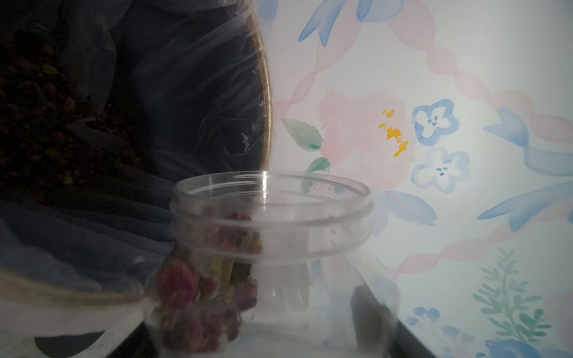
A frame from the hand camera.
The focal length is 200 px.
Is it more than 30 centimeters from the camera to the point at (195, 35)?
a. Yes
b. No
b
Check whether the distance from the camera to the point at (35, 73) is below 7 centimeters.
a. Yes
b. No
b
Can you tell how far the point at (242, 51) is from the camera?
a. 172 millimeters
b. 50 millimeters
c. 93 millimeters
a
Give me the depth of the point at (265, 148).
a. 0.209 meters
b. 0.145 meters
a
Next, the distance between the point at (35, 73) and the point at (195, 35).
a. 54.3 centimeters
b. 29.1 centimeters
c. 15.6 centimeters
c
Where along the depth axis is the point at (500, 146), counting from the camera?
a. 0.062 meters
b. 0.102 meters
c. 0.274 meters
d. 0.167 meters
c
